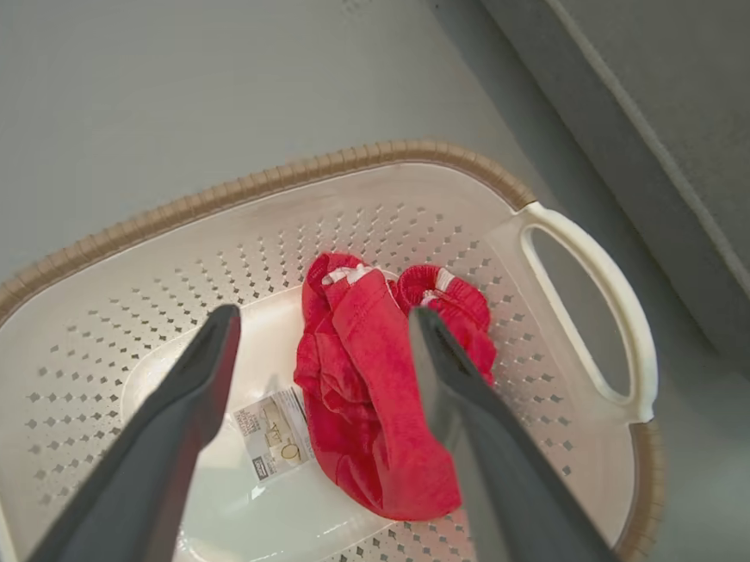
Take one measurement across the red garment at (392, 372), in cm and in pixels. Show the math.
True span: about 16.9 cm
Edge pixels: (374, 512), (406, 270)
Span in pixels = sqrt((406 - 374)^2 + (512 - 270)^2) = 244 px
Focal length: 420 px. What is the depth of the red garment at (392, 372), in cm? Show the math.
Distance = focal length * true span / span in pixels = 420 * 16.9 / 244 = 29.1 cm
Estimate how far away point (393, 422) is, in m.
0.262
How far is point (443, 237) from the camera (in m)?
0.272
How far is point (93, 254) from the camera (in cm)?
18.6
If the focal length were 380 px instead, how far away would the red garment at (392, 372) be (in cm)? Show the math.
Distance = focal length * true span / span in pixels = 380 * 16.9 / 244 = 26.3 cm
